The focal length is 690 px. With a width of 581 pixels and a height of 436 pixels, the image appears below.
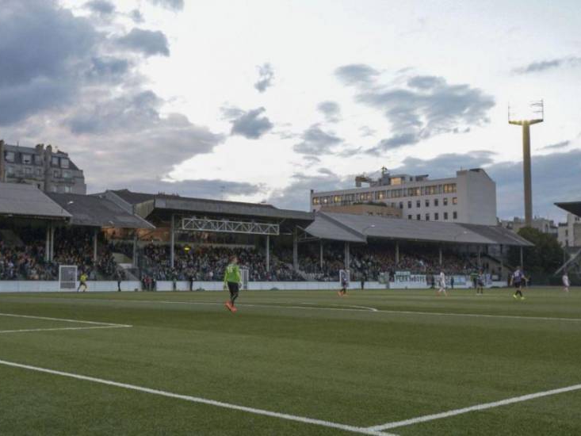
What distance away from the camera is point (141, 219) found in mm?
69261

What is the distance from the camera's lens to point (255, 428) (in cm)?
606

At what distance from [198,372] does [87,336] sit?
5587mm

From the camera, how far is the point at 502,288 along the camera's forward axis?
79523 mm

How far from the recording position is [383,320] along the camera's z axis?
19495 mm

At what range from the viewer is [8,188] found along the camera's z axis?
212 feet

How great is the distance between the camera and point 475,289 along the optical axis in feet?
223

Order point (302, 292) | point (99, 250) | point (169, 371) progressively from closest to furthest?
point (169, 371) → point (302, 292) → point (99, 250)

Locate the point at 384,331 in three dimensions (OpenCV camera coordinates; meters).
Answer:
(2.12, 2.58, 15.74)

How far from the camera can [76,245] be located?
220 feet

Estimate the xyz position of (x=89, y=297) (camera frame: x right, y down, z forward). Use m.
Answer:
(-11.09, 4.39, 37.71)

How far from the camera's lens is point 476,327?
17.1 meters

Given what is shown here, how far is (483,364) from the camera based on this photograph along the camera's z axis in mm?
10287

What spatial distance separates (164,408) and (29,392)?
186cm

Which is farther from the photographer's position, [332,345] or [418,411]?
[332,345]

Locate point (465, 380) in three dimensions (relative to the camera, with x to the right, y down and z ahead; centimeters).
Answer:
(220, 204, 877)

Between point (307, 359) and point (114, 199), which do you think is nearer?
point (307, 359)

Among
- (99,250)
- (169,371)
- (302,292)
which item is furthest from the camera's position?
(99,250)

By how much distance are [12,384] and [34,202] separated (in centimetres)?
5901

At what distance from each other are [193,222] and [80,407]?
217 ft

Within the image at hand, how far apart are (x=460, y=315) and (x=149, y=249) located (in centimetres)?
5513

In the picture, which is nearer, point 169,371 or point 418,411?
point 418,411

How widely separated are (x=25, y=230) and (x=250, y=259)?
24832 millimetres
